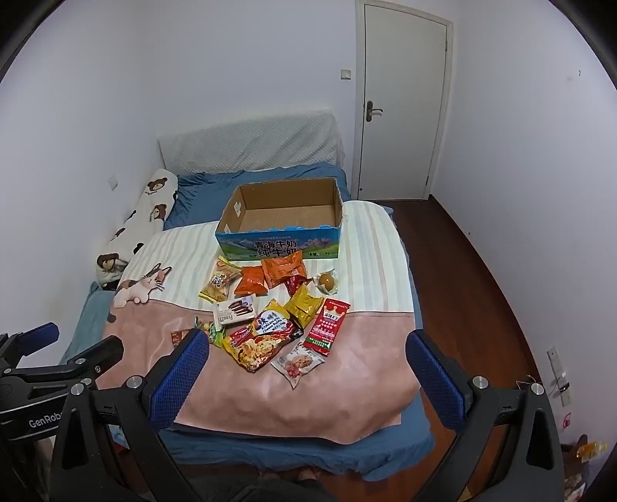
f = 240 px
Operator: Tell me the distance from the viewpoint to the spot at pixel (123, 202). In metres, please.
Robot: 1.1 meters
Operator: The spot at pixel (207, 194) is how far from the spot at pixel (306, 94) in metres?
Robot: 1.1 meters
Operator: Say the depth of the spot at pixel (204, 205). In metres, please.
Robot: 1.5 meters
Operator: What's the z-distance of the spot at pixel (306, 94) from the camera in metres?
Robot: 1.5 meters
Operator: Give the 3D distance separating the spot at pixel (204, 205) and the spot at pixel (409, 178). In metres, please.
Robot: 1.9 meters
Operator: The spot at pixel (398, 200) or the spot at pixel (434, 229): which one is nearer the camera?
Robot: the spot at pixel (434, 229)
